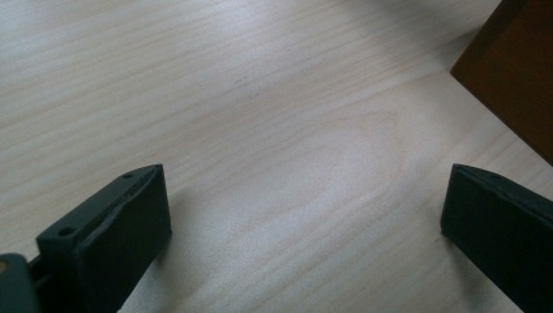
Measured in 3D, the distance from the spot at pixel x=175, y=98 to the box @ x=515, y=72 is 134 mm.
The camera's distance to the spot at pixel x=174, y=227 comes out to 98 mm.
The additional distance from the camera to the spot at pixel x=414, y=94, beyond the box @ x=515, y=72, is 20 mm.
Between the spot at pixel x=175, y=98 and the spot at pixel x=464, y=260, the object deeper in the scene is the spot at pixel x=175, y=98.
